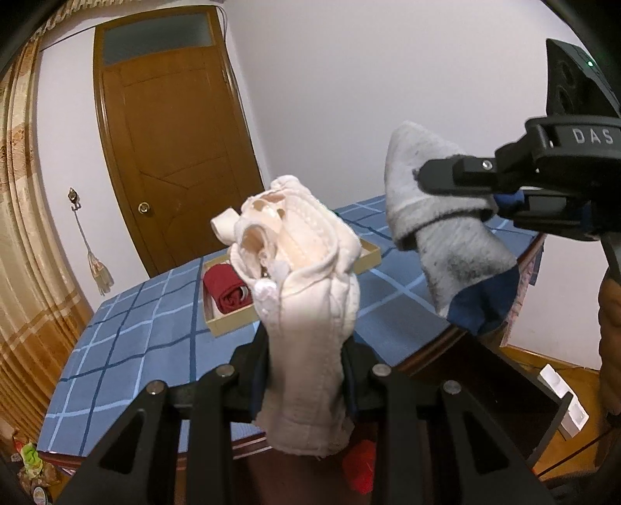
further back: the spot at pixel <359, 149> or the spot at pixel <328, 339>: The spot at pixel <359, 149>.
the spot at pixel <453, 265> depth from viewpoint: 9 centimeters.
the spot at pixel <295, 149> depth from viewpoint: 119 centimeters.
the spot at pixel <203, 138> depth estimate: 116 centimeters.
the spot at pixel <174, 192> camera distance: 113 centimeters.
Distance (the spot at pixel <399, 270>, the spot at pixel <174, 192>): 124 centimeters.
